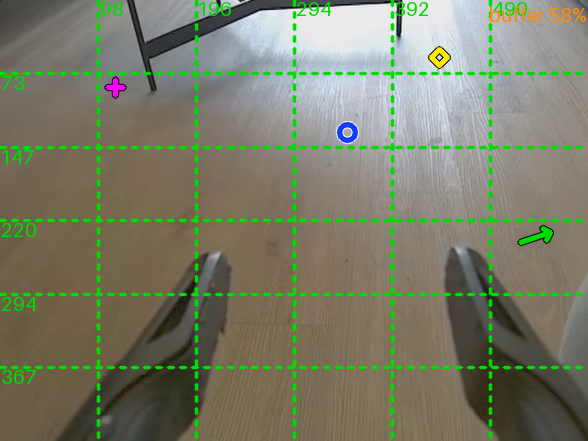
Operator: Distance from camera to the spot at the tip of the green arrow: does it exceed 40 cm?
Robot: yes
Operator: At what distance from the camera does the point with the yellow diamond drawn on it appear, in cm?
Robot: 130
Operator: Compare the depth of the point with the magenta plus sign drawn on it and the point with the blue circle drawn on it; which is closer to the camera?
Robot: point with the blue circle drawn on it
